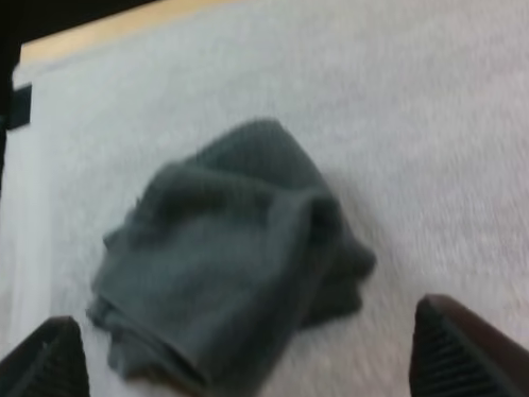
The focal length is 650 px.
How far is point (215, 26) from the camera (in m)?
0.646
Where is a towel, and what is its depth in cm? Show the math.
Position in the image: (228, 255)
Edge pixels: (112, 369), (324, 181)
Apparent size = √((324 - 112)² + (369 - 181)²) = 283 px
True size ≈ 18.7 cm
Depth = focal length · true size / apparent size = 650 · 18.7 / 283 = 43.0 cm
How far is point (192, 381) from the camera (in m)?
0.376
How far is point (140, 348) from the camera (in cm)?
39.7
